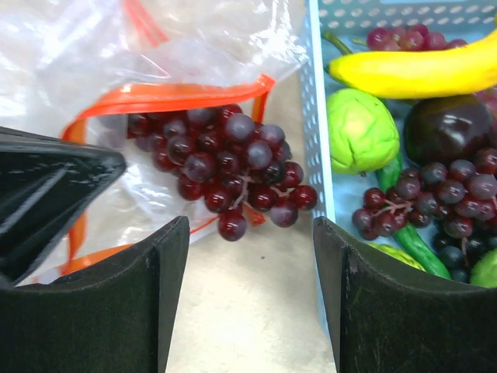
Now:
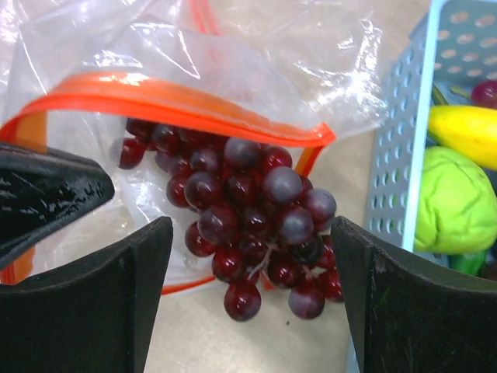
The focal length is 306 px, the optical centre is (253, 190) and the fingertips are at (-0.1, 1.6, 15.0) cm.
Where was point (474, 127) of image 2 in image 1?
[369, 69]
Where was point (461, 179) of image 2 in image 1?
[361, 110]
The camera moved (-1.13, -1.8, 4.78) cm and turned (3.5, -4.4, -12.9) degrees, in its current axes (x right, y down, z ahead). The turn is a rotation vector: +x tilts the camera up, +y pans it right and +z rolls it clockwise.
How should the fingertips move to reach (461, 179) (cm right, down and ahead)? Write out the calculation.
In image 1: (361, 110)
Lens distortion: small
Without the rotation = (361, 110) rotated by (-3.5, 4.4, 12.9) degrees = (400, 156)
Disparity in x = 400 - 461 = -61 px
Pixels from centre = 400 - 253 = 147 px
Depth = (focal length * move right - pixels from centre * move ahead) / disparity = (306 * (-1.13) - 147 * 4.78) / (-61) = (-345.78 - 702.66) / (-61) = -1048.44 / (-61) = 17.2 cm
Right of the camera ~ 11.9 cm
Down from the camera ~ -0.7 cm
Offset = (right, down, depth) - fingertips = (11.9, -0.7, 17.2) - (-0.1, 1.6, 15.0) = (12.0, -2.3, 2.2) cm
Is that point where the fingertips would close? no
